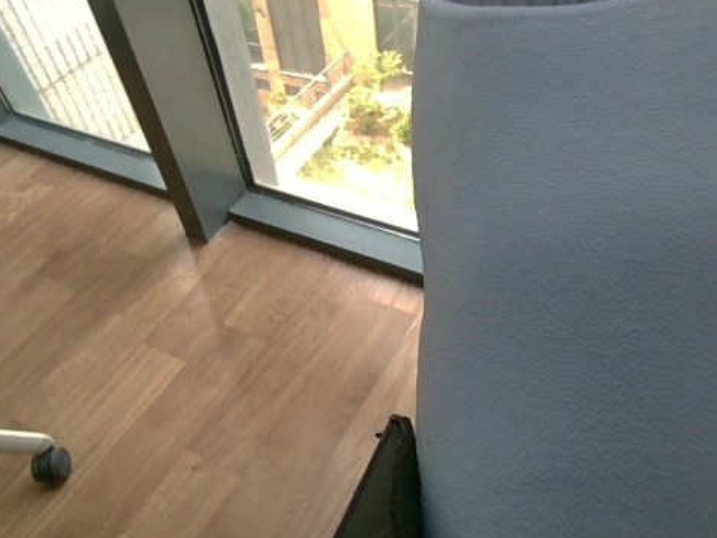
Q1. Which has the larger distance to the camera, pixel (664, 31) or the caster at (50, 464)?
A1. the caster at (50, 464)

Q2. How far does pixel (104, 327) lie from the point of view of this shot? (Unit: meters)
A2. 1.118m

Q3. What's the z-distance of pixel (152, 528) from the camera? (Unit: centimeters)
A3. 82.3cm

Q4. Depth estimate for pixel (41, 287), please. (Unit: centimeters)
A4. 122.3cm

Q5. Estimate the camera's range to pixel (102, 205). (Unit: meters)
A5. 1.408m

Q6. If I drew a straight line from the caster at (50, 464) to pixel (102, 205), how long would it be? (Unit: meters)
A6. 0.694m

